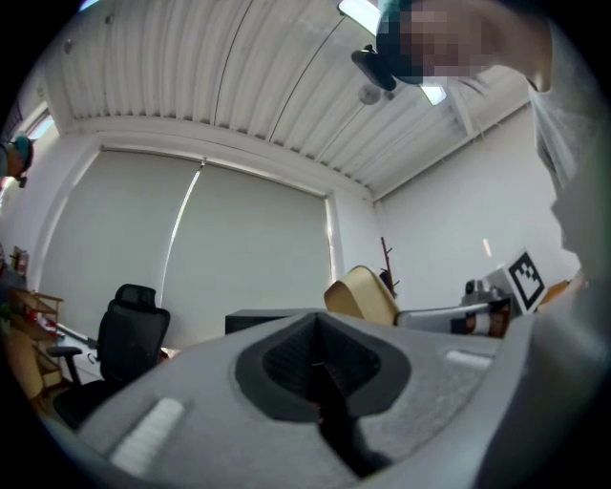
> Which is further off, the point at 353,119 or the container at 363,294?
the point at 353,119
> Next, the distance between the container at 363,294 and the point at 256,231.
1.51m
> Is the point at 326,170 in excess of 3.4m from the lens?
no
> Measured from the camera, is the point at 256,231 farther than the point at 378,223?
no
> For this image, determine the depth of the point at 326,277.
1.77m
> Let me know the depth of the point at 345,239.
1.86m
